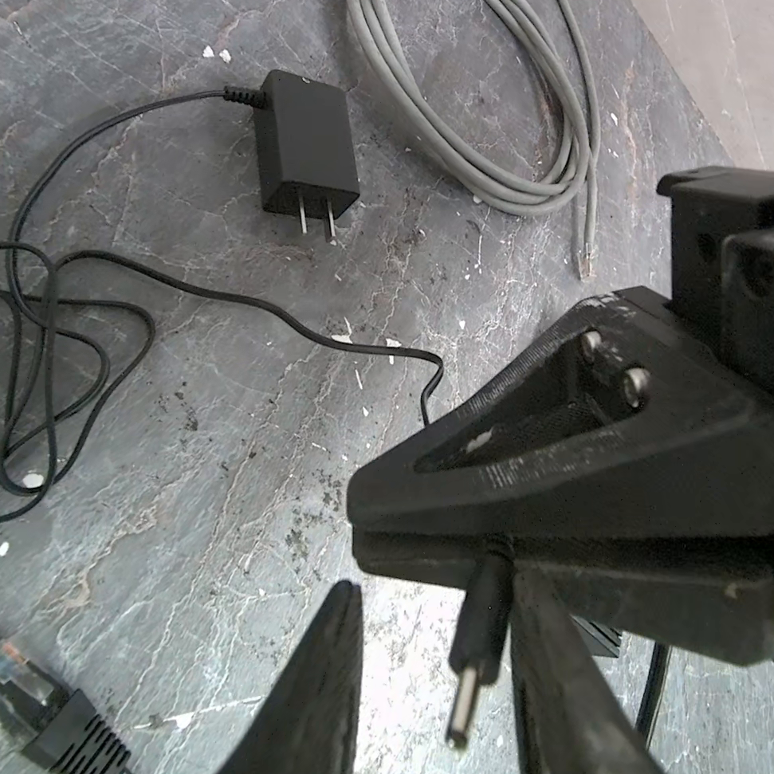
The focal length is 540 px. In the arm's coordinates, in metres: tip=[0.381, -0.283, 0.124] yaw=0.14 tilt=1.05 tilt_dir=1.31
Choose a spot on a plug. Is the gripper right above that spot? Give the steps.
Plug: at (475, 650)
Spot straight below the gripper: (432, 617)
Gap right in the picture: about -0.001 m
Gap up in the picture: about -0.004 m
Picture right, in the arm's axes = (cos(yaw), sin(yaw)) = (cos(0.14), sin(0.14)) = (0.990, 0.140)
Picture up, in the arm's axes = (-sin(yaw), cos(yaw)) = (-0.140, 0.990)
Move = gap right * picture right + gap up * picture up = -0.001 * (0.990, 0.140) + (-0.004) * (-0.140, 0.990) = (0.000, -0.004) m
Goal = tip + move = (0.381, -0.283) + (0.000, -0.004) = (0.381, -0.287) m
Distance to move = sqrt(0.000^2 + (-0.004)^2) = 0.004 m
Lined up (within 0.02 m)? 0.004 < 0.02, so yes
